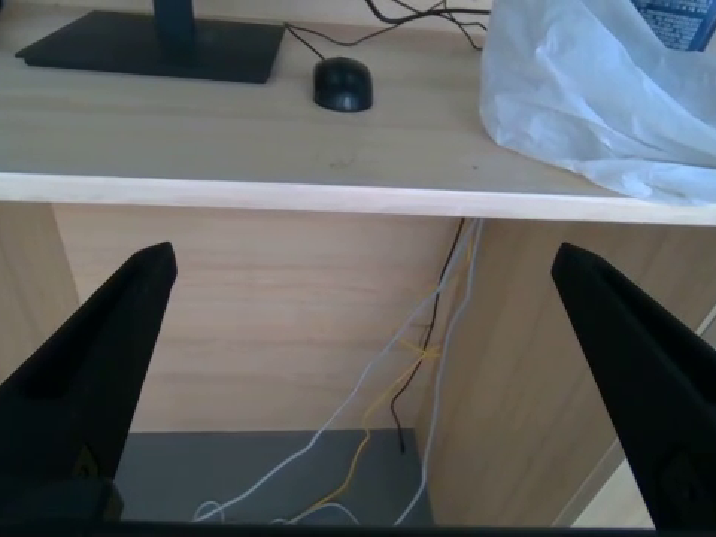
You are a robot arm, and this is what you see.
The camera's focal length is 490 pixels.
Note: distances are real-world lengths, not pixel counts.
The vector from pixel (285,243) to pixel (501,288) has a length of 37.3 cm.
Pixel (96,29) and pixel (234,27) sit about 14.8 cm from each other.
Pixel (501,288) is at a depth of 78.9 cm.
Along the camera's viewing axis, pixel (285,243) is 85.2 cm out.
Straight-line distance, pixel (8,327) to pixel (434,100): 64.5 cm.
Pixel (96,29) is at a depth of 49.4 cm.
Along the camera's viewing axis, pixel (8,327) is 64.6 cm out.
